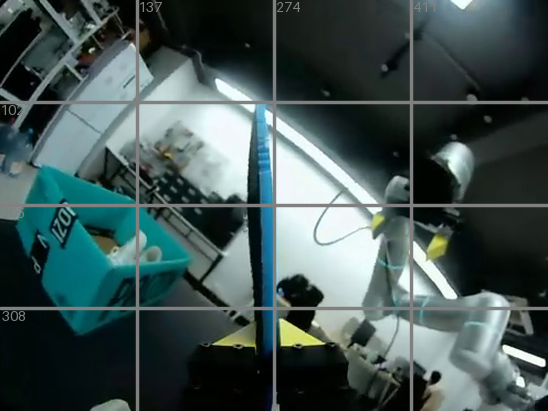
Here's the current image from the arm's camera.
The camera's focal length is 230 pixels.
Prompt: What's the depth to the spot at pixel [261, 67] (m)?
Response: 3.29 m

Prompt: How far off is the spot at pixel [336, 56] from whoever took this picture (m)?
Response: 2.36 m

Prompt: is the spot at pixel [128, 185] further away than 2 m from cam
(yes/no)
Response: Yes

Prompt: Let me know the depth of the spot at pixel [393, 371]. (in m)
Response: 2.89 m

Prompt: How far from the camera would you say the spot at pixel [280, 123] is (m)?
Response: 3.03 m

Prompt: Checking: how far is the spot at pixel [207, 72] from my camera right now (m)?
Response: 3.27 m

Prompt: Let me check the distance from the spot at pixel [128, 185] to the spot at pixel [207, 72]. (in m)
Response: 2.20 m

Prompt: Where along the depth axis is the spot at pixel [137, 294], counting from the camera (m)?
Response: 0.39 m

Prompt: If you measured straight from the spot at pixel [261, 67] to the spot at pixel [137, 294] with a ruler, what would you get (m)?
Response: 3.76 m

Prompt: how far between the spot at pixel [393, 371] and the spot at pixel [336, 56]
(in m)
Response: 4.86 m

